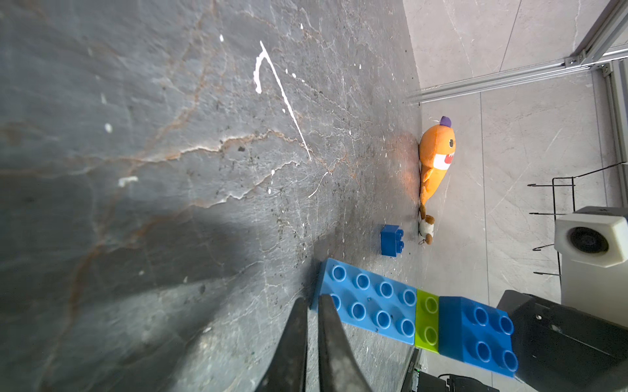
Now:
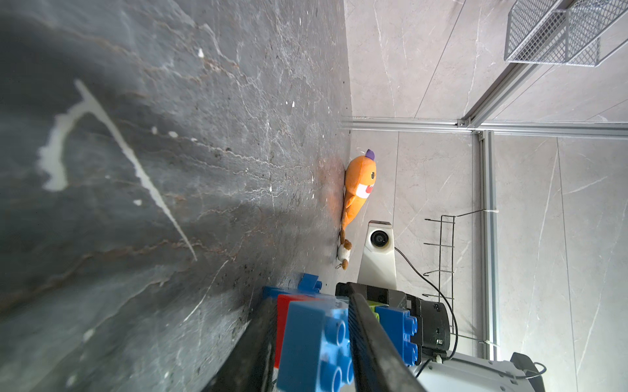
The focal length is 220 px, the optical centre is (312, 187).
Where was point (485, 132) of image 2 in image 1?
[613, 63]
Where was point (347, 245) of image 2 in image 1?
[429, 219]
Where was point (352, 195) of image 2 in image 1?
[429, 168]
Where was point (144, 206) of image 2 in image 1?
[286, 114]
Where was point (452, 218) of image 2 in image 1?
[571, 179]
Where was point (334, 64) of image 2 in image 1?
[393, 32]
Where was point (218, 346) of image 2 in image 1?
[327, 232]
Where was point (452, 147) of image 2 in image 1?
[561, 93]
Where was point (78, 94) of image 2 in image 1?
[261, 48]
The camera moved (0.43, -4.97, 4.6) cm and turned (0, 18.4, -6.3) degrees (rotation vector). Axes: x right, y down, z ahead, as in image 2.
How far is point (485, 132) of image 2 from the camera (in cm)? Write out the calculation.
In image 1: (613, 63)
Lens distortion: small, but non-square pixels can throw off triangulation
Estimated depth ≈ 74.3 cm
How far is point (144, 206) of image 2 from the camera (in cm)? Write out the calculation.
In image 1: (286, 114)
Lens distortion: small
Without the rotation = (286, 114) rotated by (0, -18.4, 6.3) degrees = (218, 101)
Disparity in y = 101 - 206 = -105 px
Pixels from centre = 101 - 187 = -86 px
Depth = (focal length * move down - pixels from centre * move ahead) / disparity = (220 * (-4.97) - (-86) * 4.6) / (-105) = (-1093.4 - (-395.6)) / (-105) = -697.8 / (-105) = 6.6 cm
